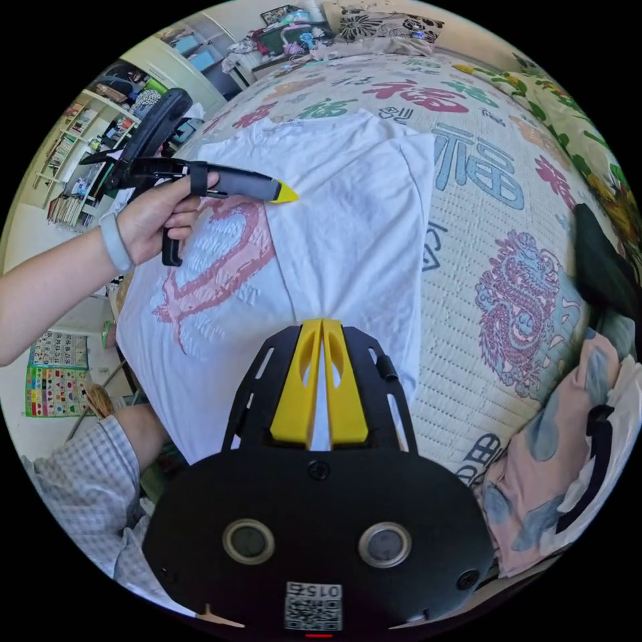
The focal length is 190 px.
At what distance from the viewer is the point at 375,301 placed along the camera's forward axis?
0.161 meters

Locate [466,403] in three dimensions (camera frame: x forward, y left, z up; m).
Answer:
(0.132, -0.129, -0.069)

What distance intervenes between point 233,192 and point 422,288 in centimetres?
21.9

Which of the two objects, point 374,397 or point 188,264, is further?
point 188,264

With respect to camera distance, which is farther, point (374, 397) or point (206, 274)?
point (206, 274)

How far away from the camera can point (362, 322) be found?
0.163 m

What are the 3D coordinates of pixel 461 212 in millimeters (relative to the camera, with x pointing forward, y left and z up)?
(143, -144, 118)

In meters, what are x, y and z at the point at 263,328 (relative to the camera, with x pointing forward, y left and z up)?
(0.190, 0.062, -0.001)

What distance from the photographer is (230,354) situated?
20.0cm

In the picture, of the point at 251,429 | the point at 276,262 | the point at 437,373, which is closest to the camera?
the point at 251,429

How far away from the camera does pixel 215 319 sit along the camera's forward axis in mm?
211

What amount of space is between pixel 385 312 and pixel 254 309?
0.438 feet

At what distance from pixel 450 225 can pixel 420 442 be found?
0.210 metres

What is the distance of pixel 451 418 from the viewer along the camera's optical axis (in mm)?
134

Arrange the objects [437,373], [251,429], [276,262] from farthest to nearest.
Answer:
[276,262], [437,373], [251,429]

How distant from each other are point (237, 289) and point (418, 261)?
195 mm

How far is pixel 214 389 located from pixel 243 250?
0.576ft

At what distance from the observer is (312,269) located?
17.9 cm

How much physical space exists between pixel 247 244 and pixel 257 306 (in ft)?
0.273

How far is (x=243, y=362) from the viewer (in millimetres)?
194

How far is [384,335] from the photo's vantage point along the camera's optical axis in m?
0.156

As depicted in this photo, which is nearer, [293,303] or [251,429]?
[251,429]

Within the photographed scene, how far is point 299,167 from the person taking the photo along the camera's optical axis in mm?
199
